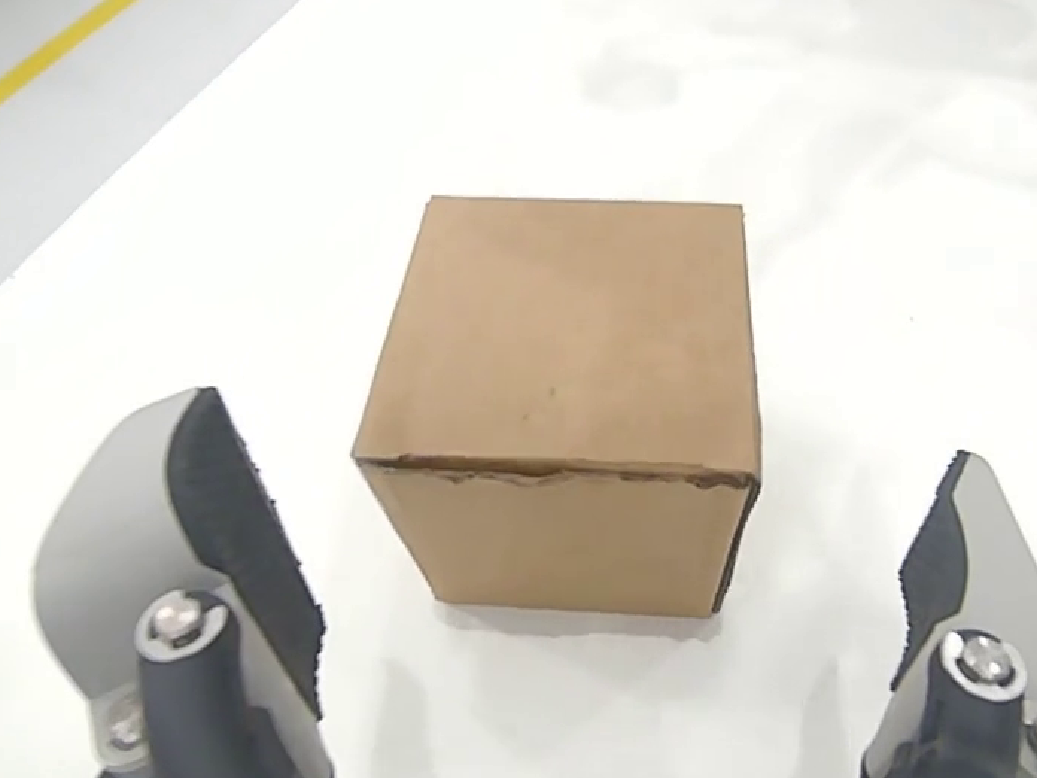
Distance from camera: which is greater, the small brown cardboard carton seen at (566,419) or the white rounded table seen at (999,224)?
The white rounded table lies farther out.
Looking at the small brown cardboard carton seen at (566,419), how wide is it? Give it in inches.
roughly 3.2 inches
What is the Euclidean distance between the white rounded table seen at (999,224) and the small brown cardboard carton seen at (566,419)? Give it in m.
Around 0.239 metres, point to point.
